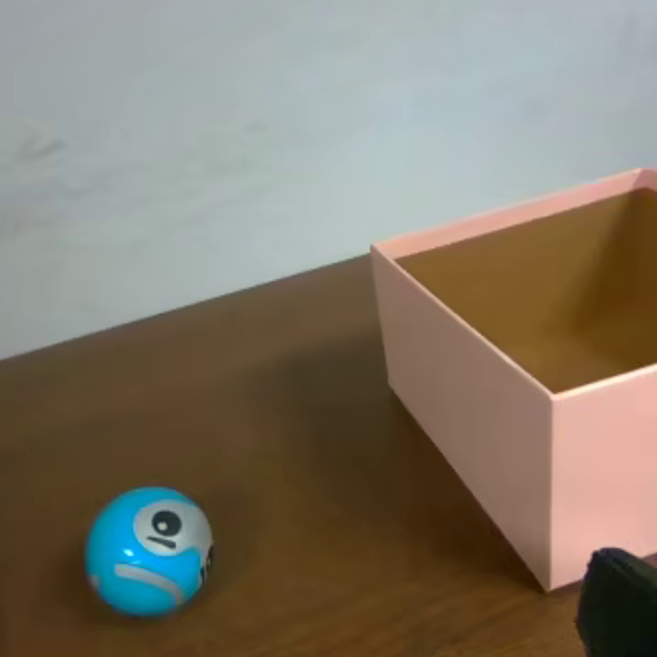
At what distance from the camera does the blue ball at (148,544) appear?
11.3 inches
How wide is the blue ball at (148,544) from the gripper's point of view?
2.2 inches
